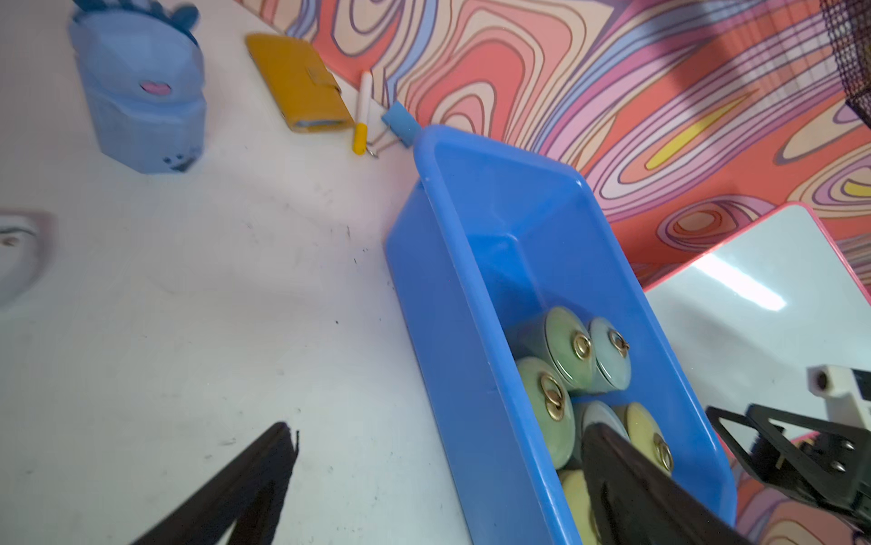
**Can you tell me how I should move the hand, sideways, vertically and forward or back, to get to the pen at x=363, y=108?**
0.091 m to the left / 0.083 m up / 0.361 m forward

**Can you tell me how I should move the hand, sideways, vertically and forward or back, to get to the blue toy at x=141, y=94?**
0.174 m to the left / 0.092 m up / 0.140 m forward

